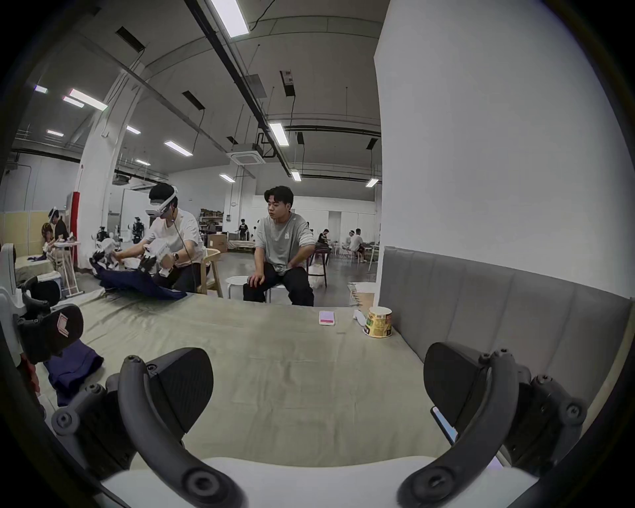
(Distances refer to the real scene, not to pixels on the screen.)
How far does the point at [339, 186] sit from the point at [230, 246]?
about 5.37 meters

How far does the point at [286, 273] sit from the point at [374, 358]?
about 1.08 meters

How far does the point at [272, 217] sit from the point at [356, 118]?
about 5.23 meters

distance camera the point at [356, 118]
about 4.67 meters

Looking from the camera, how much further away is the point at [230, 246] than the point at [286, 273]?
about 5.88 meters

